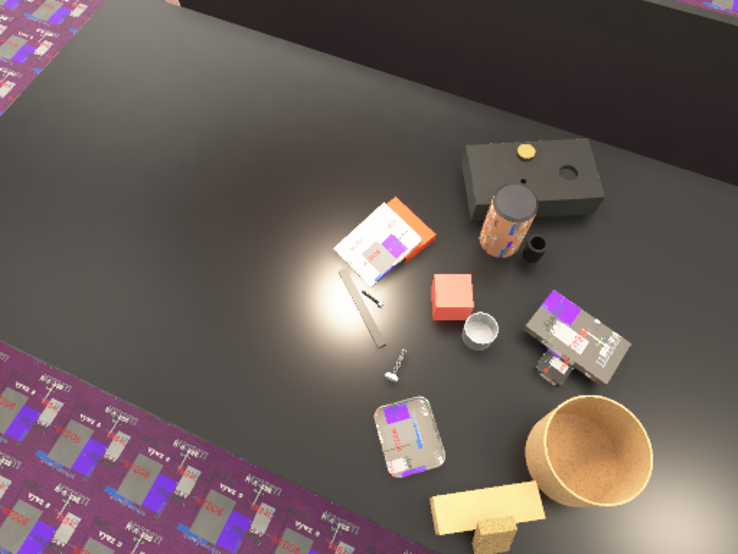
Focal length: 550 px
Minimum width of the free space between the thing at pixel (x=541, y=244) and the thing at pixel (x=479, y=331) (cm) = 13.0
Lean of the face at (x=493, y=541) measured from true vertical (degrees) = 19
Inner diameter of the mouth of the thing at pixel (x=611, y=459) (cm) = 12.6
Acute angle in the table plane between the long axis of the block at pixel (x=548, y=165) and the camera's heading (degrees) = 88
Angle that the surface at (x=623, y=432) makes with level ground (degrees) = 89
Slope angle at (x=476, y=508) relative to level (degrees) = 0
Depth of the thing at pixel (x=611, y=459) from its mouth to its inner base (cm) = 9.8
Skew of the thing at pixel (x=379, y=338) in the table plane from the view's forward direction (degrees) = 25
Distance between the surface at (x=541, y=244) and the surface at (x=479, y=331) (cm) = 17.6
